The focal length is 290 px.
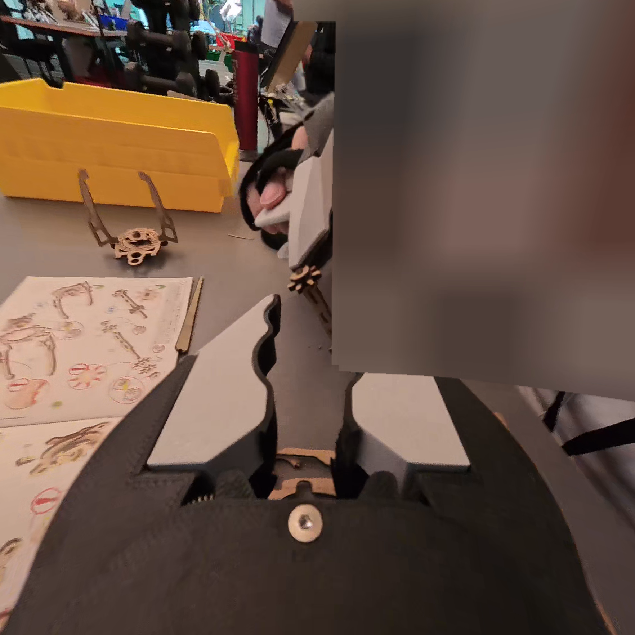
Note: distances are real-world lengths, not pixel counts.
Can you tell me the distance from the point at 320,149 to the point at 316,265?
0.066 metres

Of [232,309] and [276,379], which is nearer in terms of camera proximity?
[276,379]

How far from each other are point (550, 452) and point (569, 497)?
0.030 meters

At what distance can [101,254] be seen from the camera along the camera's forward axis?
12.13 inches

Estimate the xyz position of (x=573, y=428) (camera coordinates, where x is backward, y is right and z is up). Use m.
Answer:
(-0.250, 0.220, -0.096)

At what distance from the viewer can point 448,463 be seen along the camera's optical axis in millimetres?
63

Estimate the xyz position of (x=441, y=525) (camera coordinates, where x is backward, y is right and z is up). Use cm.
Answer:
(-4.9, 2.1, -3.6)

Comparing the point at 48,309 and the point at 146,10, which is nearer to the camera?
the point at 48,309

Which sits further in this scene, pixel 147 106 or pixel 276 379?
pixel 147 106

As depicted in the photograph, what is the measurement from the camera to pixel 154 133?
332 mm

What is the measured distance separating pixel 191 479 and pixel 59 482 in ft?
0.450

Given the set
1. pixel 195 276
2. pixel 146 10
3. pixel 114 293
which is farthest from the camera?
pixel 146 10

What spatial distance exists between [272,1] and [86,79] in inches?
123.79

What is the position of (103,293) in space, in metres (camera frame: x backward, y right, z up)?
(-0.264, -0.196, 0.022)

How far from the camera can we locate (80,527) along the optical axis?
0.052 metres

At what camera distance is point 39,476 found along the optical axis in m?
0.141

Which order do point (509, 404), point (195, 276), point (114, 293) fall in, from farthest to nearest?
point (195, 276) > point (114, 293) > point (509, 404)

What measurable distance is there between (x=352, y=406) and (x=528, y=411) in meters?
0.234

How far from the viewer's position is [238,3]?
165.52 inches

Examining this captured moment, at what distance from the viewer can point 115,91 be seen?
0.461 metres

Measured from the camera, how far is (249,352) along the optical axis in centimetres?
9.4

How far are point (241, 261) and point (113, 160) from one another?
0.201 metres

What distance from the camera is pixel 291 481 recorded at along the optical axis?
0.556 ft
